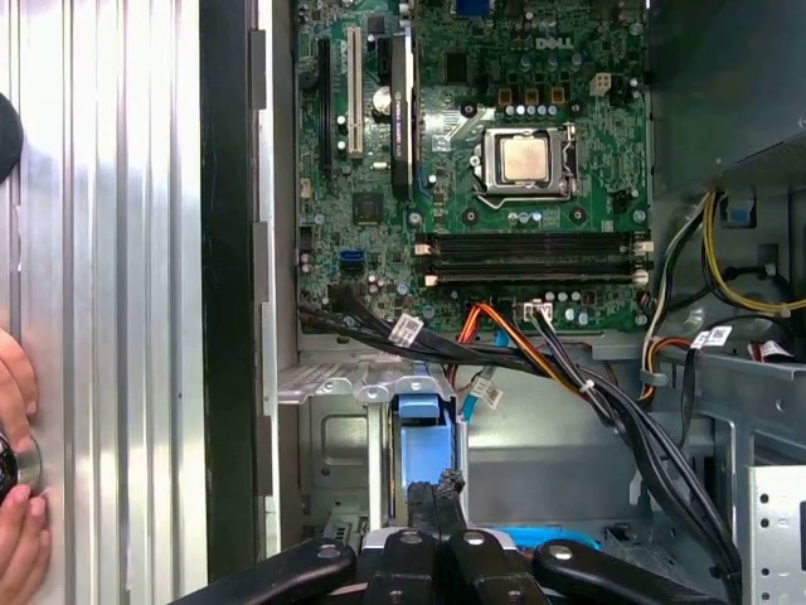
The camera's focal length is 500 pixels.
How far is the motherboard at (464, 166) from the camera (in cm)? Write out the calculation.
Physical size: about 24.4 cm
Edge pixels: (299, 166), (646, 166)
Size in the image = 646 - 299 = 347 px
Depth = focal length * physical size / size in the image = 500 * 24.4 / 347 = 35.2 cm
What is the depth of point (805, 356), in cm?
34.4
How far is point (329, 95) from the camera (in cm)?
34.2
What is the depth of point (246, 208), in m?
0.189
